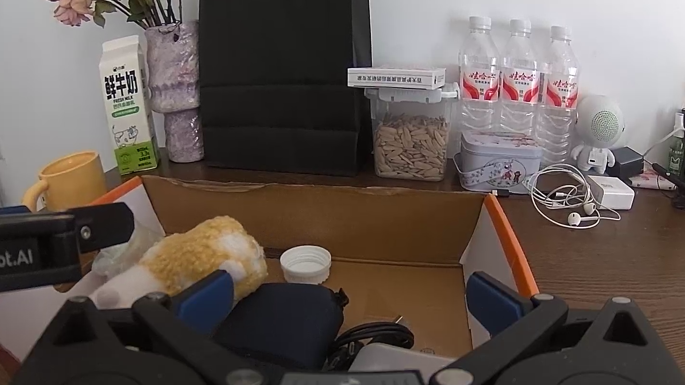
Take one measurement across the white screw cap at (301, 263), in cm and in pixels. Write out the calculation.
True span ≈ 4.1 cm
Edges: (280, 262), (331, 266)
Span in pixels = √((331 - 280)² + (266 - 262)²) = 51 px
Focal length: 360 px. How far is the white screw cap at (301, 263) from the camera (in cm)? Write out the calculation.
Distance from the camera = focal length · true span / span in pixels = 360 · 4.1 / 51 = 28.9 cm
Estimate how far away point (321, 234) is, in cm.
30.0
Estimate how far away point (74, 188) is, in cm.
34.4
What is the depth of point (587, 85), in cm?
46.1
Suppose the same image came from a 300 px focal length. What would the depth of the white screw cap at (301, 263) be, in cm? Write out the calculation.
Distance from the camera = focal length · true span / span in pixels = 300 · 4.1 / 51 = 24.1 cm
